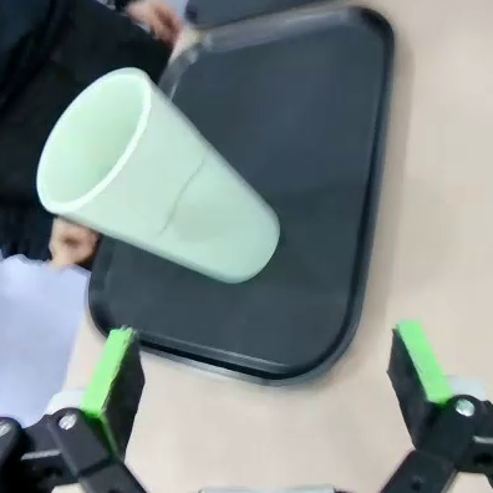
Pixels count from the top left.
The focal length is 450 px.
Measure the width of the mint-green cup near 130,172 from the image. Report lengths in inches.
3.0 in.
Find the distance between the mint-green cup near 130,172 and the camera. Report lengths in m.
0.209 m.
